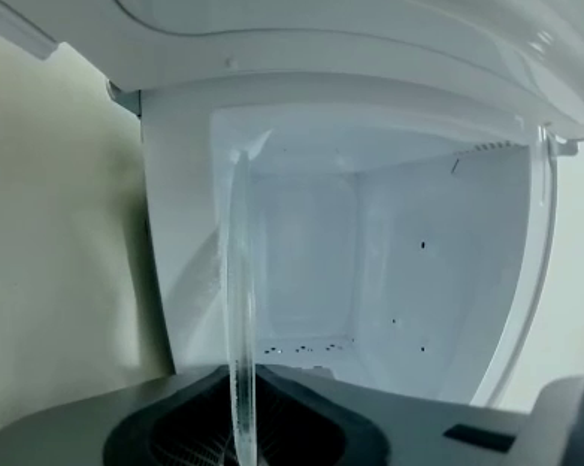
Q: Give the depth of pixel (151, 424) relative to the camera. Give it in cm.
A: roughly 4.4 cm
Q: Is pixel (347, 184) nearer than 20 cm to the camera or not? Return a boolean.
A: false
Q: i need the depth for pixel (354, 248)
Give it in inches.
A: roughly 14.9 in
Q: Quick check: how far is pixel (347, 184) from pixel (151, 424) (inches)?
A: roughly 14.2 in
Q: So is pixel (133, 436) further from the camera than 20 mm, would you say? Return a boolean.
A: true
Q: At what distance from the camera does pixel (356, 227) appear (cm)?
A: roughly 37.3 cm
